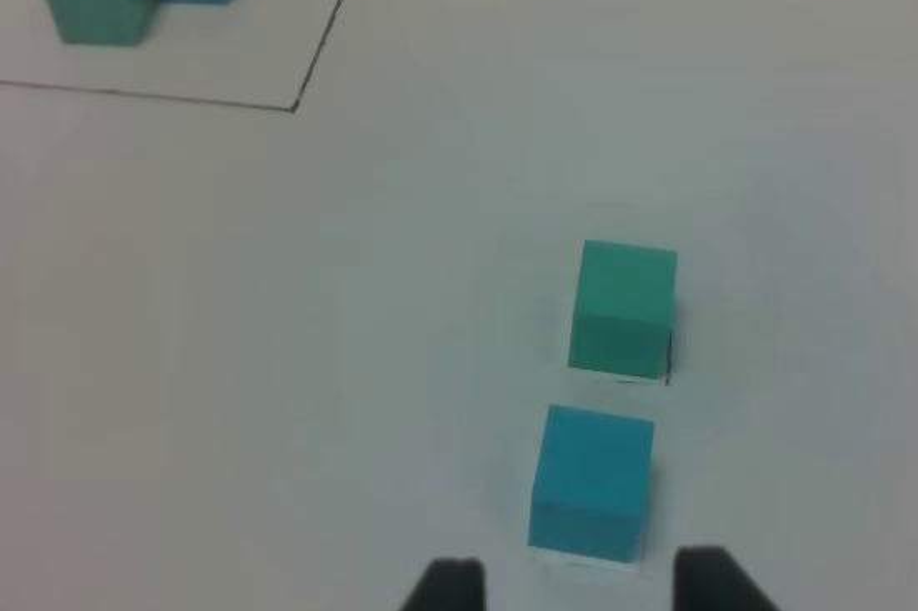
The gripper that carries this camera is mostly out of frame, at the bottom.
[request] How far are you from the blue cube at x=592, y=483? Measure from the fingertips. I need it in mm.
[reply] Roughly 245 mm
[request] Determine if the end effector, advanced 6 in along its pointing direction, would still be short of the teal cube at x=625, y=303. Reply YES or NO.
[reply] YES
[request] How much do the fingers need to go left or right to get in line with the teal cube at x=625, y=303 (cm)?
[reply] 4.3 cm to the right
